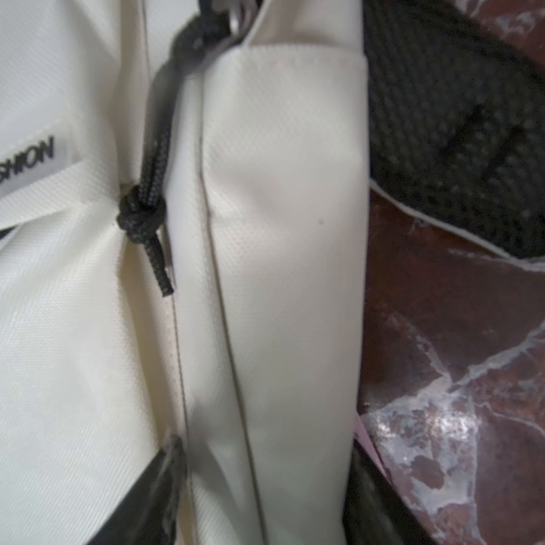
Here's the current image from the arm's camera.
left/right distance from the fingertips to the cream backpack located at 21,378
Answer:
Left 87 mm
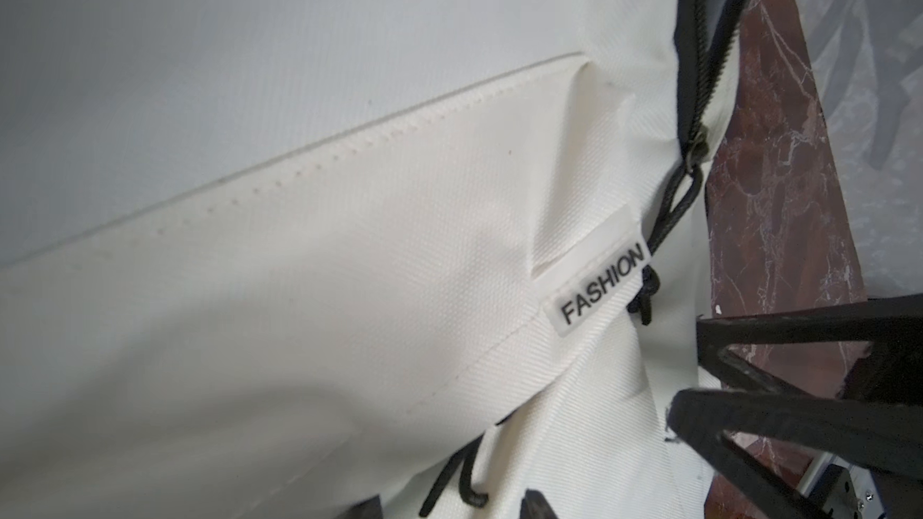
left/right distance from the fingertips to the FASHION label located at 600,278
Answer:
Right 47 mm
